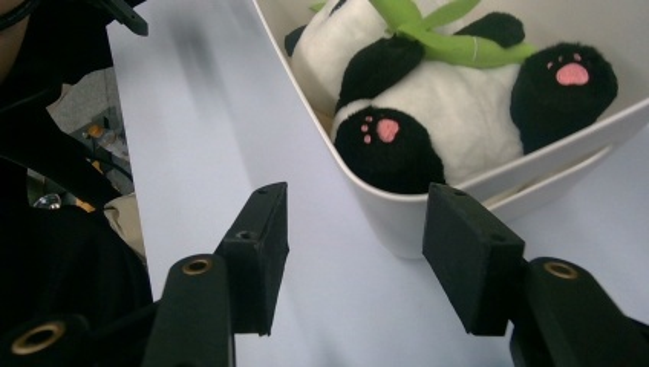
Q1. Say the depth of the panda plush at (437, 98).
A) 187 mm
B) 107 mm
C) 328 mm
D) 61 mm
A1. A)

Q2. please estimate depth for the spot at (567, 132)
A) 175 mm
B) 369 mm
A2. A)

Q3. How far does the camera sit from the spot at (340, 146)?
A) 256 mm
B) 165 mm
A3. B)

Q4. What depth does the camera see the spot at (634, 198) at?
A) 177 mm
B) 490 mm
C) 349 mm
D) 249 mm
A4. D)

Q5. Depth reading at the spot at (103, 297)?
A) 818 mm
B) 392 mm
C) 1706 mm
D) 188 mm
A5. B)

Q6. Say the depth of the spot at (515, 120).
A) 192 mm
B) 463 mm
C) 718 mm
D) 298 mm
A6. A)

Q7. I want to know how far the spot at (447, 201) is from the camera.
A) 59 mm
B) 39 mm
C) 89 mm
A7. C)

